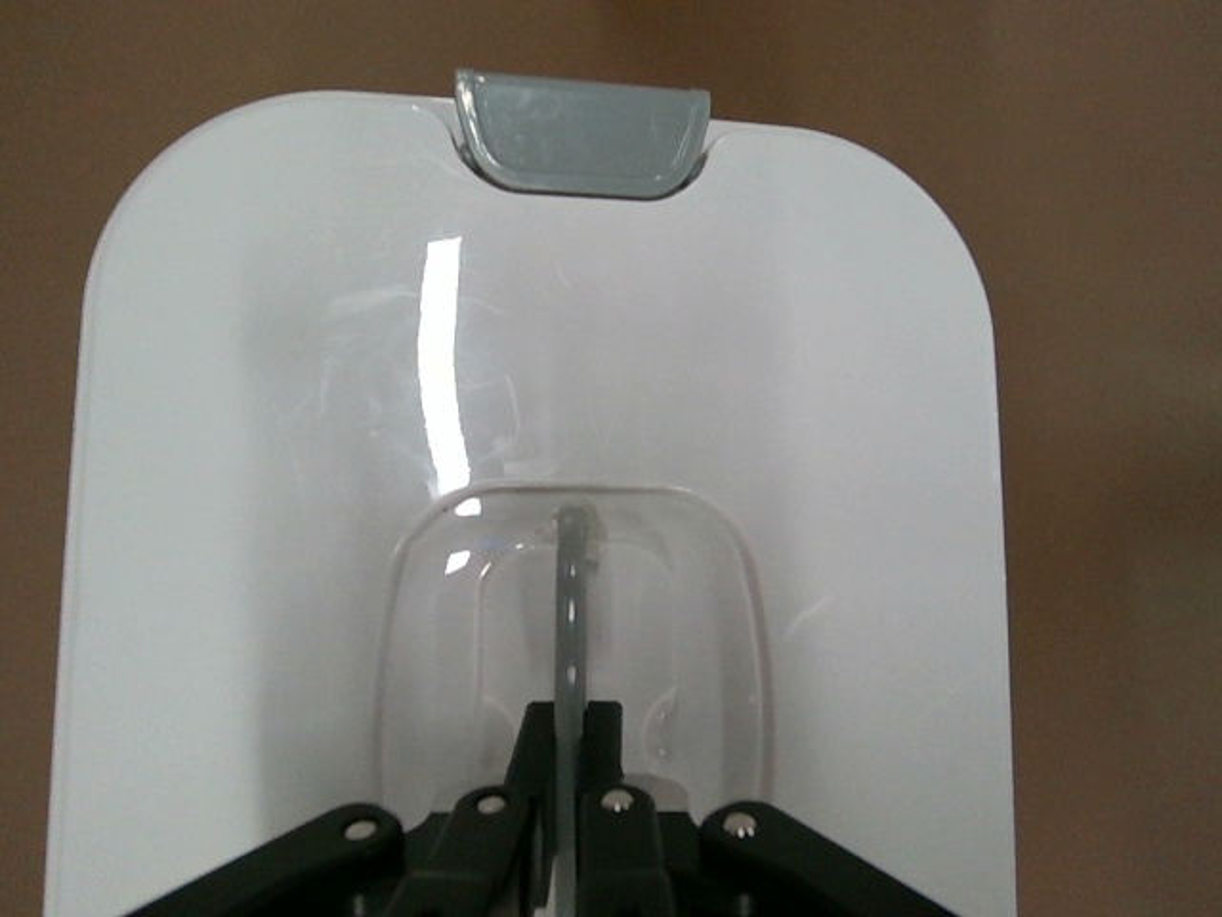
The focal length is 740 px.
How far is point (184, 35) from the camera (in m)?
0.327
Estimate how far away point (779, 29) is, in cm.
40.7
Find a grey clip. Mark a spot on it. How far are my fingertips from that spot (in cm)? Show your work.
Where the fingertips would meet: at (570, 746), depth ~ 16.4 cm
Grey clip: at (541, 134), depth ~ 18.7 cm
Ahead = object depth - fingertip depth = 18.7 - 16.4 = 2.3 cm
Right of the fingertips ~ -0.9 cm
Down from the fingertips ~ -14.6 cm
Total distance = sqrt(ahead**2 + right**2 + down**2) = sqrt(2.3**2 + (-0.9)**2 + (-14.6)**2) = 14.8 cm
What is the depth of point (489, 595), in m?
0.185
